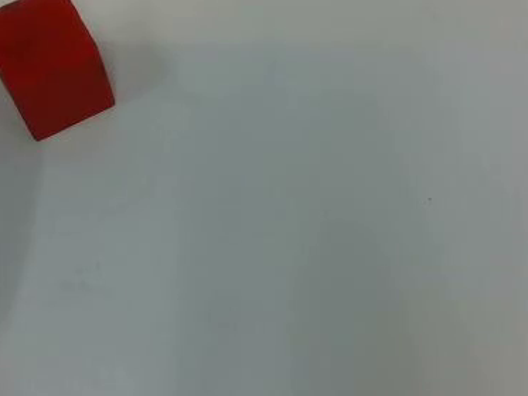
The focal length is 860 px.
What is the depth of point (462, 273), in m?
0.426
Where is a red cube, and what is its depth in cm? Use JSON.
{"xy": [44, 53], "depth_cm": 42.6}
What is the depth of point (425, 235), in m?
0.435
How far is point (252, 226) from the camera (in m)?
0.440
